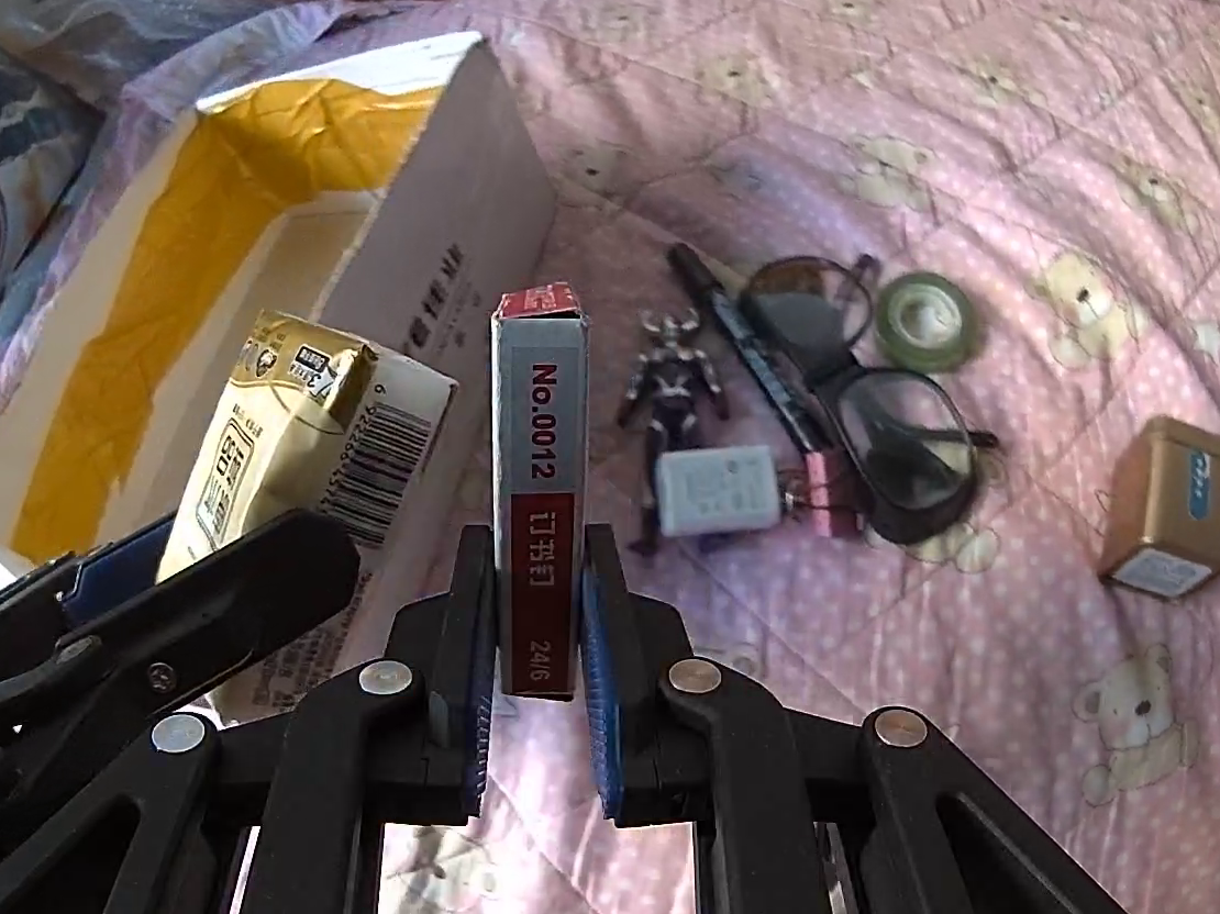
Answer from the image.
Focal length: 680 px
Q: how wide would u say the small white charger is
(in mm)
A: 32
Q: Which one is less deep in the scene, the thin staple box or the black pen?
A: thin staple box
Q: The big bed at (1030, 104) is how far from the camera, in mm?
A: 306
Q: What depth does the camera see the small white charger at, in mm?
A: 241
